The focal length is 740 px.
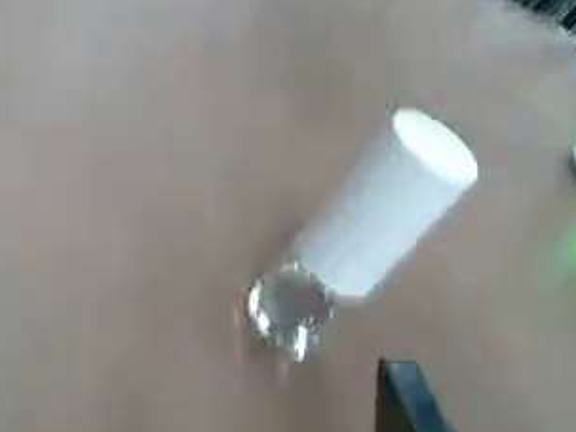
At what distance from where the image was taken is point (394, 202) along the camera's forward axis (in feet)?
1.478

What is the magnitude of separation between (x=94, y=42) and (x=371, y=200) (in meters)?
0.357

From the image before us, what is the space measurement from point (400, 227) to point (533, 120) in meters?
0.811

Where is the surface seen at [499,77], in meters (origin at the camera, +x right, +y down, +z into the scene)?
(0.355, -0.237, 1.273)

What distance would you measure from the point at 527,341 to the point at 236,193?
303 millimetres

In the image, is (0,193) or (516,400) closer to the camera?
(0,193)

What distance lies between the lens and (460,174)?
44.4 cm

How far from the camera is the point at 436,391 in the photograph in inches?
23.40

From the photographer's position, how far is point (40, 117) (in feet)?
1.850

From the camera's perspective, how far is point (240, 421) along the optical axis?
468mm

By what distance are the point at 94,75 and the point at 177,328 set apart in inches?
10.61

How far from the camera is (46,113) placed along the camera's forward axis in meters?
0.570

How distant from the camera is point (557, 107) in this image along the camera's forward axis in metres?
1.315

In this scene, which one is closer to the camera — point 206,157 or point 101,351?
point 101,351

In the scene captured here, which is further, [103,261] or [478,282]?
[478,282]

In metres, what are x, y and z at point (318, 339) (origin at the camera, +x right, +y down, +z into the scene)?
(0.021, 0.089, 0.559)

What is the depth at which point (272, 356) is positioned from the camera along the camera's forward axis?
52.4 cm
